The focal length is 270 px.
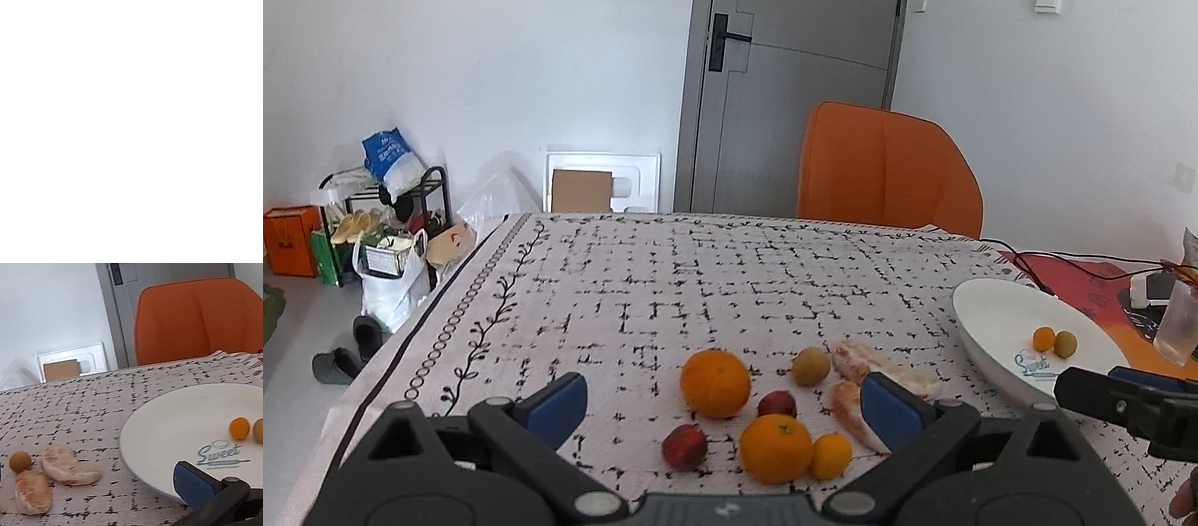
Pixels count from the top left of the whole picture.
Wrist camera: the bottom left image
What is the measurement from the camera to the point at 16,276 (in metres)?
1.572

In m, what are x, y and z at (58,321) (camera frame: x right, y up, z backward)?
(-0.474, 0.493, -1.714)

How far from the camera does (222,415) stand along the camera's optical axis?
32.0 cm

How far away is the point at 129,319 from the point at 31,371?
31.28 inches

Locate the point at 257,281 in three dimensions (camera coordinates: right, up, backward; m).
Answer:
(0.726, 0.620, -1.302)

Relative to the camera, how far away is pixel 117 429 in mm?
356

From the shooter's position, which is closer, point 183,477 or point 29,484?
point 183,477

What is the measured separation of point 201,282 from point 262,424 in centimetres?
68.6

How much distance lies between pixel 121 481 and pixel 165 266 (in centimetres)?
160.2

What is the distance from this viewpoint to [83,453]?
319mm

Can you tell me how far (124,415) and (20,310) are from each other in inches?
63.02

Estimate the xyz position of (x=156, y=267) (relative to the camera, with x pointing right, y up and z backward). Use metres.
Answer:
(0.184, 0.794, -1.576)

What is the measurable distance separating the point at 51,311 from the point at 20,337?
0.293 meters

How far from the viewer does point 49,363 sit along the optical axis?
5.858 ft

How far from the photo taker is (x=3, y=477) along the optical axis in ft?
0.956

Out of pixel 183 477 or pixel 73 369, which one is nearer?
pixel 183 477

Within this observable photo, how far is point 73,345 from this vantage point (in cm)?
178.0

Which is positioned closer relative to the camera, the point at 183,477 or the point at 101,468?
the point at 183,477

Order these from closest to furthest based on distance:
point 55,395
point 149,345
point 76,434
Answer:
point 76,434 → point 55,395 → point 149,345

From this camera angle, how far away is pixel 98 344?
1.763 metres

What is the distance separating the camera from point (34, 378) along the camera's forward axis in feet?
6.070

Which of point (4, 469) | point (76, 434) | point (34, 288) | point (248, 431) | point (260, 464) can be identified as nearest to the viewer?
point (260, 464)

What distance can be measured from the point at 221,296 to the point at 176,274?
3.013 ft
